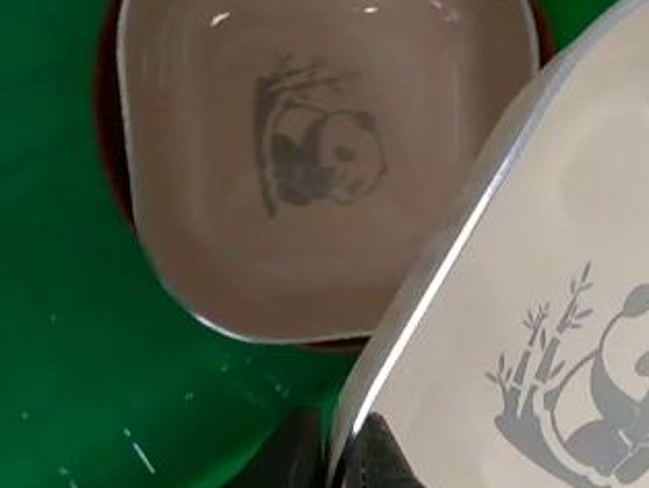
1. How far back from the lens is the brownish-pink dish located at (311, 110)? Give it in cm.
30.7 cm
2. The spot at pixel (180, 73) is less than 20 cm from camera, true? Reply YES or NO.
NO
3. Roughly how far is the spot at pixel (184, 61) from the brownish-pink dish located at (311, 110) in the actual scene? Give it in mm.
49 mm
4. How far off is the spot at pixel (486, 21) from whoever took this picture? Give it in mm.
303 mm
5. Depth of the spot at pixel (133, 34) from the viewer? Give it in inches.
10.5 in
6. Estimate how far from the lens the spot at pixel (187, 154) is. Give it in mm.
290 mm
